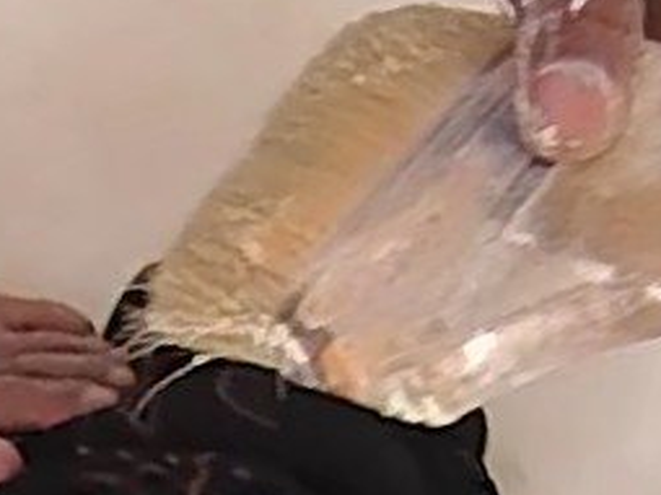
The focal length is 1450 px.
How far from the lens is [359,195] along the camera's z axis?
0.291 meters

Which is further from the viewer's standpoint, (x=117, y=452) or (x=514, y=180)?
(x=117, y=452)

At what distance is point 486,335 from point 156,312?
0.249ft

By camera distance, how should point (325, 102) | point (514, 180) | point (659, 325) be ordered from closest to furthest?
point (659, 325) < point (514, 180) < point (325, 102)

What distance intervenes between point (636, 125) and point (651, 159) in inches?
0.40

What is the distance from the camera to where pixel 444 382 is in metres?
0.257

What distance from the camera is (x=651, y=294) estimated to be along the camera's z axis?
250 millimetres

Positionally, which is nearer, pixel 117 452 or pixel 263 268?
pixel 263 268

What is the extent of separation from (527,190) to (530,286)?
2.6 cm

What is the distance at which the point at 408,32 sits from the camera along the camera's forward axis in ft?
1.051

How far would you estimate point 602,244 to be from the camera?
26.1 cm

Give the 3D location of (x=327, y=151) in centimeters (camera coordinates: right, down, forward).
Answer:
(0.0, -2.0, 30.2)

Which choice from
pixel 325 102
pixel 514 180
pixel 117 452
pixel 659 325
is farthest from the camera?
pixel 117 452

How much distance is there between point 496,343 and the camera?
25.6cm

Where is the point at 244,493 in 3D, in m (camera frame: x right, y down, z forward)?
(-0.023, 0.067, 0.397)

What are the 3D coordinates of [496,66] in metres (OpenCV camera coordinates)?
(0.035, -0.038, 0.308)

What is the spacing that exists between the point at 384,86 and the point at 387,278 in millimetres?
54

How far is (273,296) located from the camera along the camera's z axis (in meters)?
0.283

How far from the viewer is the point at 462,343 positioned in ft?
0.840

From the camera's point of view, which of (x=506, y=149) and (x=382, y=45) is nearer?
(x=506, y=149)

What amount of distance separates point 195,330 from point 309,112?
54 millimetres

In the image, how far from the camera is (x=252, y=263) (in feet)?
0.940

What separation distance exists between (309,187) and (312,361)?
4.0cm
